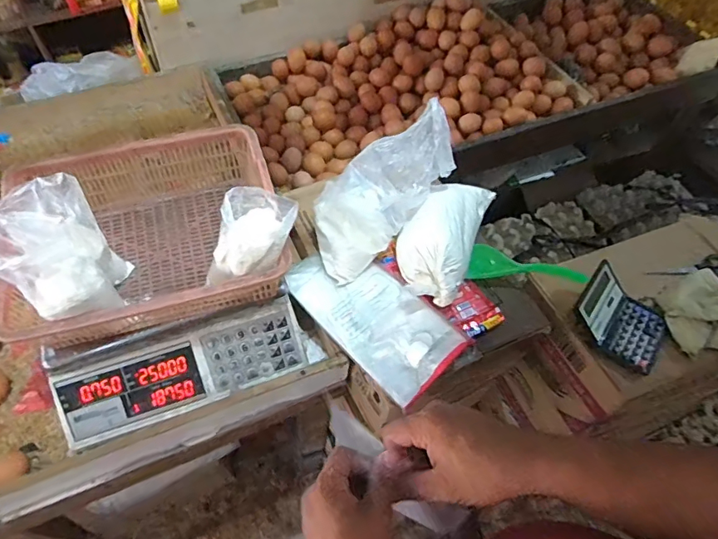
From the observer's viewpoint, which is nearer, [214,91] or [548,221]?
[214,91]

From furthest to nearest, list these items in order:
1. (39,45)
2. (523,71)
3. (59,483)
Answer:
(39,45) → (523,71) → (59,483)

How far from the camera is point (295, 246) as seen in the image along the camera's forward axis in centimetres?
75.3

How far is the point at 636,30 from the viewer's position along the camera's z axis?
1.211 meters

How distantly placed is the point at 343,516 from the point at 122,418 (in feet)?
1.280

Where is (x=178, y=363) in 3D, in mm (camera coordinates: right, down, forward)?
(-241, 125, 631)

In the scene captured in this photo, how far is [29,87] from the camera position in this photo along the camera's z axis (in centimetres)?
108.1

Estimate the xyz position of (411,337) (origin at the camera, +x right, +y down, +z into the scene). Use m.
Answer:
(0.068, 0.088, 0.642)

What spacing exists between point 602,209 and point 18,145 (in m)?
1.365

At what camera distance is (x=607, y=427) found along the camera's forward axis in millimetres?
886

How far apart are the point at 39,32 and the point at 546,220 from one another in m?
1.957

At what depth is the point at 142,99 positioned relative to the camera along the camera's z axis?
98.9 cm

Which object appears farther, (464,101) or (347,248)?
(464,101)

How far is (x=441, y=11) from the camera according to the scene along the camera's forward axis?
1077mm

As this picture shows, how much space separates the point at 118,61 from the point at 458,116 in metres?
0.772

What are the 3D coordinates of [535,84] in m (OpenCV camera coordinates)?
(0.364, -0.384, 1.038)

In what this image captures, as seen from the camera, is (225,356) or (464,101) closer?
(225,356)

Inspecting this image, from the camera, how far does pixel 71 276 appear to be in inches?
19.43

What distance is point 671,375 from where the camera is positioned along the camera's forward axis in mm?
819

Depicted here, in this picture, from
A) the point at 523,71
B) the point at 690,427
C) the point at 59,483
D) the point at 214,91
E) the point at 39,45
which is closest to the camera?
the point at 59,483

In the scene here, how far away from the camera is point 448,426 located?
1.266 ft

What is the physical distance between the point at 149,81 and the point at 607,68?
1.018 m

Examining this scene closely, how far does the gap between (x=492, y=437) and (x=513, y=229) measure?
3.219ft
